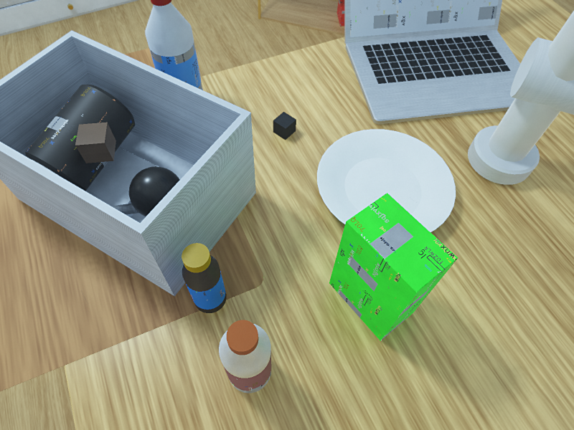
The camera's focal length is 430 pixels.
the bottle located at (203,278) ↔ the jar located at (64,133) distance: 27 cm
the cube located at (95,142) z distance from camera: 52 cm
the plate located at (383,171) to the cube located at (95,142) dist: 42 cm
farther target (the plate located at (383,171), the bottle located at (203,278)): The plate
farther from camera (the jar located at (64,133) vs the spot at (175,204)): The jar located at (64,133)
